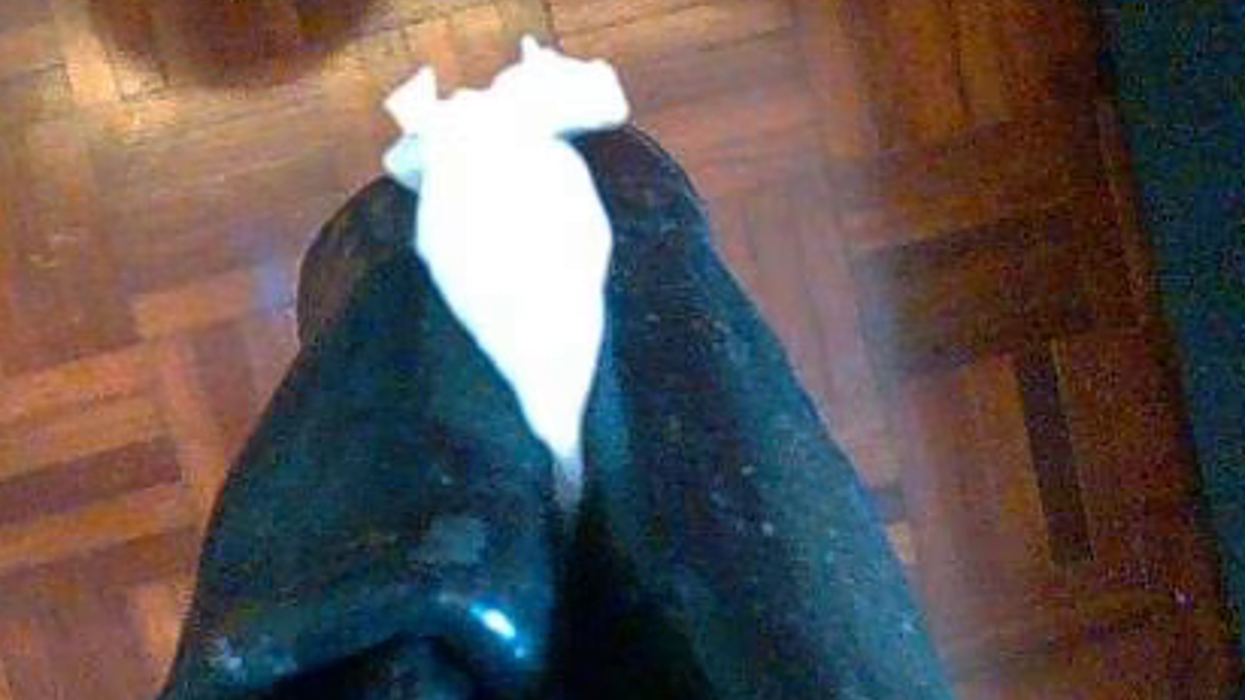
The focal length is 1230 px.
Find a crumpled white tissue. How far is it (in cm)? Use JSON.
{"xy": [510, 225], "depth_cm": 6.6}
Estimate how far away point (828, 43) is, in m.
0.64
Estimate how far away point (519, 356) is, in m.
0.06
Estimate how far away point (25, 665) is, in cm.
66.2
